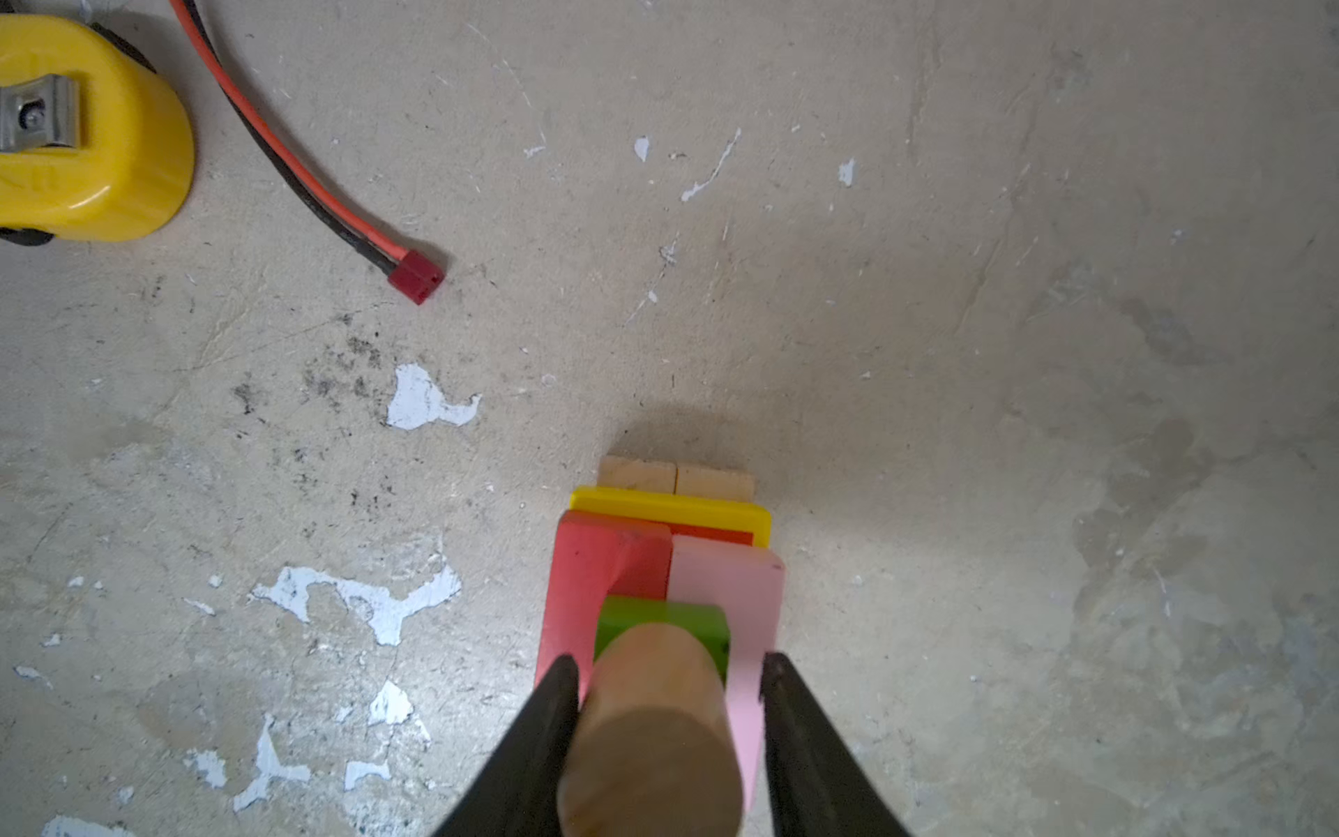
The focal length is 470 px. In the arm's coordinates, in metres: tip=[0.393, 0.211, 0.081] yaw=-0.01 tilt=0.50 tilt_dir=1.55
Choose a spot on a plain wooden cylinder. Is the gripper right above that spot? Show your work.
Plain wooden cylinder: pixel (648, 780)
Going straight down, the gripper lands at: (663, 684)
Error right in the picture ≈ -0.003 m
Error up in the picture ≈ -0.003 m
Picture right, in the arm's axes = (cos(yaw), sin(yaw)) = (cos(-0.01), sin(-0.01)) = (1.000, -0.010)
Picture up, in the arm's axes = (-sin(yaw), cos(yaw)) = (0.010, 1.000)
Move = error right * picture right + error up * picture up = -0.003 * (1.000, -0.010) + (-0.003) * (0.010, 1.000) = (-0.003, -0.003) m
Goal = tip + move = (0.393, 0.211) + (-0.003, -0.003) = (0.390, 0.208) m
Length of the move = sqrt((-0.003)^2 + (-0.003)^2) = 0.004 m
Lined up (within 0.02 m)? 0.004 < 0.02, so yes
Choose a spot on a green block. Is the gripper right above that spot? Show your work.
Green block: pixel (625, 612)
Going straight down, the gripper lands at: (663, 684)
Error right in the picture ≈ -0.009 m
Error up in the picture ≈ 0.009 m
Picture right, in the arm's axes = (cos(yaw), sin(yaw)) = (cos(-0.01), sin(-0.01)) = (1.000, -0.010)
Picture up, in the arm's axes = (-sin(yaw), cos(yaw)) = (0.010, 1.000)
Move = error right * picture right + error up * picture up = -0.009 * (1.000, -0.010) + 0.009 * (0.010, 1.000) = (-0.009, 0.009) m
Goal = tip + move = (0.393, 0.211) + (-0.009, 0.009) = (0.384, 0.220) m
Length of the move = sqrt((-0.009)^2 + 0.009^2) = 0.013 m
Lined up (within 0.02 m)? 0.013 < 0.02, so yes
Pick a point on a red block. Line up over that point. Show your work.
Red block: pixel (611, 553)
Going straight down, the gripper lands at: (663, 684)
Error right in the picture ≈ -0.013 m
Error up in the picture ≈ 0.019 m
Picture right, in the arm's axes = (cos(yaw), sin(yaw)) = (cos(-0.01), sin(-0.01)) = (1.000, -0.010)
Picture up, in the arm's axes = (-sin(yaw), cos(yaw)) = (0.010, 1.000)
Move = error right * picture right + error up * picture up = -0.013 * (1.000, -0.010) + 0.019 * (0.010, 1.000) = (-0.013, 0.019) m
Goal = tip + move = (0.393, 0.211) + (-0.013, 0.019) = (0.380, 0.230) m
Length of the move = sqrt((-0.013)^2 + 0.019^2) = 0.023 m
Lined up before moving (within 0.02 m)? 0.023 >= 0.02, so no
